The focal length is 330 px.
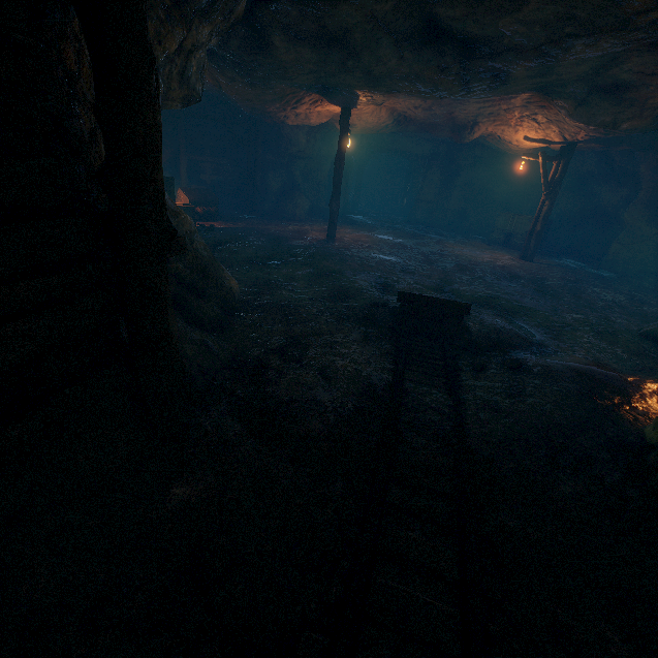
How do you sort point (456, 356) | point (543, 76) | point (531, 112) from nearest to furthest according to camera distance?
point (456, 356) < point (543, 76) < point (531, 112)

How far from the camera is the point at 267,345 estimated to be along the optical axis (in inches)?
192

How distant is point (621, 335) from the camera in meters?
6.94

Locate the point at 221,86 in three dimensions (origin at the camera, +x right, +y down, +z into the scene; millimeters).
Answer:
(-3383, -7644, 10387)

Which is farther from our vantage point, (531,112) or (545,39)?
(531,112)

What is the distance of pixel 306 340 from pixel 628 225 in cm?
1695

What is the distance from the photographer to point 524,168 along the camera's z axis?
1953 centimetres

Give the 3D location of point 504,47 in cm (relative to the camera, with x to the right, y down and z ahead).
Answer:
(311, -500, 586)

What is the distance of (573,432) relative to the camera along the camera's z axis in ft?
12.5

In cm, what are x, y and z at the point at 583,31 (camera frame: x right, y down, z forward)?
(388, -454, 505)

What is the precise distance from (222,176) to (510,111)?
1272cm

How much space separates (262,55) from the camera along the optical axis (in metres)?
7.19

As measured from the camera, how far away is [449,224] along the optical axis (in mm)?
22532

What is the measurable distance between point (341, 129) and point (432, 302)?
32.7 ft

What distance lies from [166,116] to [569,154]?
1714cm

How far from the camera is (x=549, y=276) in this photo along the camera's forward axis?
40.4 feet

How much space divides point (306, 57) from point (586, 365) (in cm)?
811

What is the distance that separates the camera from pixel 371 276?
30.1ft

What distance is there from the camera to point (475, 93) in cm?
814

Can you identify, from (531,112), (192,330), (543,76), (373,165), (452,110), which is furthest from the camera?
(373,165)

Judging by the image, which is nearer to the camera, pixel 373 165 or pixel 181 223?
pixel 181 223

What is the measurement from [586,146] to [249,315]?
52.1ft
